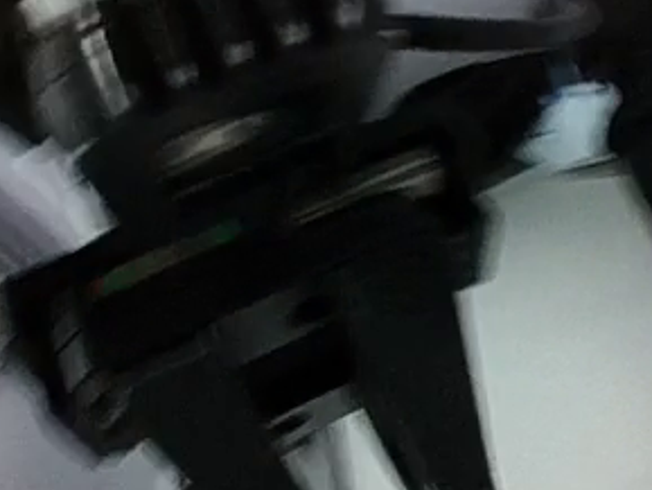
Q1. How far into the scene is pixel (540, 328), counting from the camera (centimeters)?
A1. About 49 cm

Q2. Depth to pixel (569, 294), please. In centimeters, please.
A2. About 50 cm

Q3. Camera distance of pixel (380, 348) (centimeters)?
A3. About 15 cm

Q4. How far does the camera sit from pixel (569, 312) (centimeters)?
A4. About 49 cm

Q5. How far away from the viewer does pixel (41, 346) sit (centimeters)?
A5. About 14 cm

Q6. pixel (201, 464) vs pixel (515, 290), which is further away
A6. Pixel (515, 290)

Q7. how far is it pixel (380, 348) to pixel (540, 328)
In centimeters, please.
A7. About 37 cm

